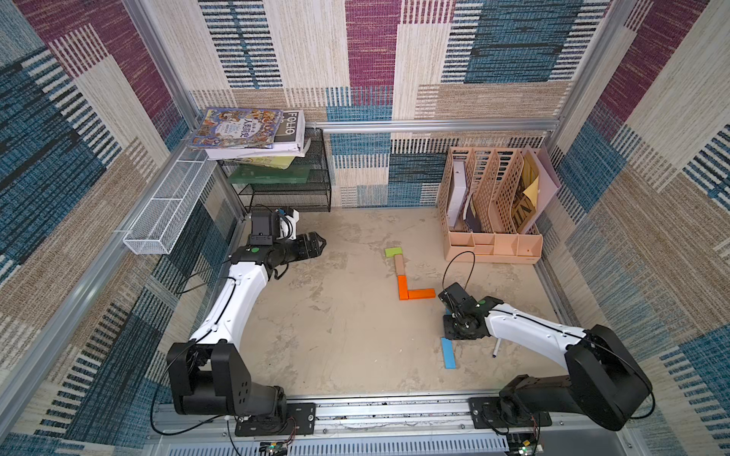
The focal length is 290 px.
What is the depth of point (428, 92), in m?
0.89
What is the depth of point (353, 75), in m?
0.84
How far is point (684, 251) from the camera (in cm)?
60.4
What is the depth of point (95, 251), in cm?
60.3
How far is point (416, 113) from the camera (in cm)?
94.4
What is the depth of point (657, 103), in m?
0.65
